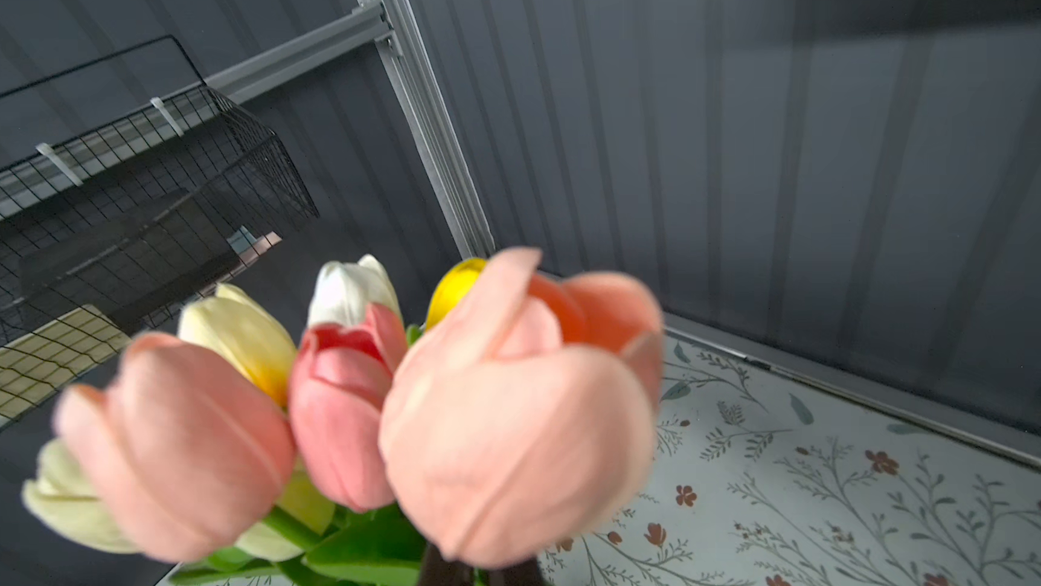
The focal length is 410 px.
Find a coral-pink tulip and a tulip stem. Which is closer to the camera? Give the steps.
Coral-pink tulip: at (179, 443), depth ≈ 7.7 cm
Tulip stem: at (287, 521), depth ≈ 10.3 cm
Comparison: 7.7 < 10.3
Answer: coral-pink tulip
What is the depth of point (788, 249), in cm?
34.8
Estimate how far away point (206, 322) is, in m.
0.124
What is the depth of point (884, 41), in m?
0.233
